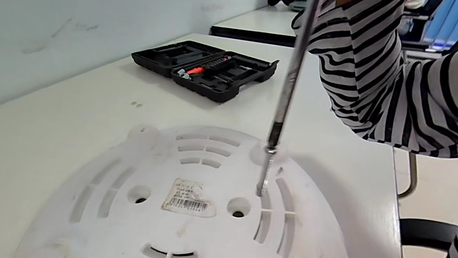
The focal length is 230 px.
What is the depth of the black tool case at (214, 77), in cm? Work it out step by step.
Endpoints: (134, 52), (265, 81)
Real span ≈ 34.7 cm
Span in pixels = √((265 - 134)² + (81 - 52)²) = 134 px
Distance = focal length × real span / span in pixels = 230 × 34.7 / 134 = 59.6 cm
